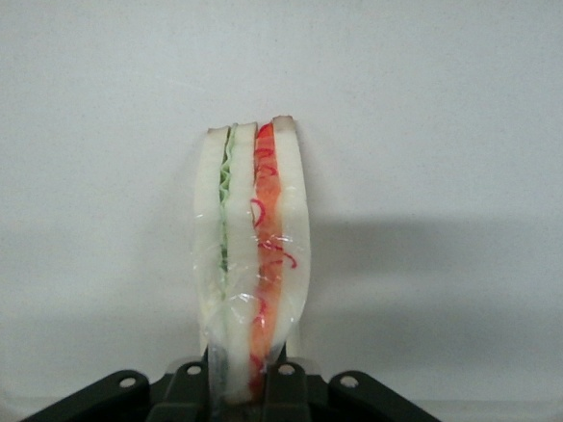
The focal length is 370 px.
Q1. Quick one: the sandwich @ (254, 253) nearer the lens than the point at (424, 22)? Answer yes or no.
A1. yes

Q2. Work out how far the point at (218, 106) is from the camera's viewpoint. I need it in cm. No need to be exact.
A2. The point at (218, 106) sits about 20 cm away.

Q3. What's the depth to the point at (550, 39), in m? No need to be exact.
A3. Its depth is about 0.20 m.

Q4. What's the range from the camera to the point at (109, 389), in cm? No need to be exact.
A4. That's 10 cm.

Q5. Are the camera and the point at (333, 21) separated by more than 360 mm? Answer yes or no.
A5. no

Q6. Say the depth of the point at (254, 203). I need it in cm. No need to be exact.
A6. The point at (254, 203) sits about 15 cm away.

